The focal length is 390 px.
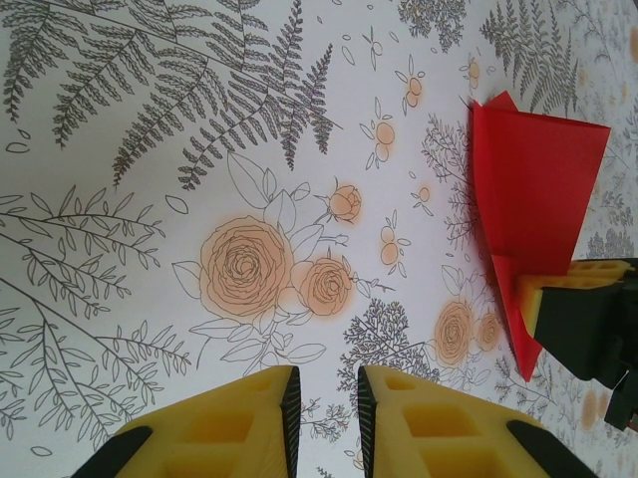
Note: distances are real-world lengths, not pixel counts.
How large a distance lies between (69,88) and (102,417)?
0.103 m

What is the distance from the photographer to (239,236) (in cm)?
15.1

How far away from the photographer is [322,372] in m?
0.178

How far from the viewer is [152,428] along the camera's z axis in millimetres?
63

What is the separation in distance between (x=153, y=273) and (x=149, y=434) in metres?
0.079

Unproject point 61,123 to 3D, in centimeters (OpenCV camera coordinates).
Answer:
(-7.8, -3.4, 11.4)

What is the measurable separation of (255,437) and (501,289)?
0.233 meters

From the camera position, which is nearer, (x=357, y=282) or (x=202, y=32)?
(x=202, y=32)

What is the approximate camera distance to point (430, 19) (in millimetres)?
216

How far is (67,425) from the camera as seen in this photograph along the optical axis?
0.387ft

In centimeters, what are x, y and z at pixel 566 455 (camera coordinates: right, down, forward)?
(3.5, 3.1, 5.5)

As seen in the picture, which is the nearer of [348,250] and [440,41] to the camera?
[348,250]

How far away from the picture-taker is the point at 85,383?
120 mm

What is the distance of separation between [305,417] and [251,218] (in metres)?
0.092

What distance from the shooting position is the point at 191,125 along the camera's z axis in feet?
0.453

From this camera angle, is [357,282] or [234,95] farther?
[357,282]

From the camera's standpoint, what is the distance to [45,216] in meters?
0.113

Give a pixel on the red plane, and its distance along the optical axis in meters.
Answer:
(528,180), 0.235 meters
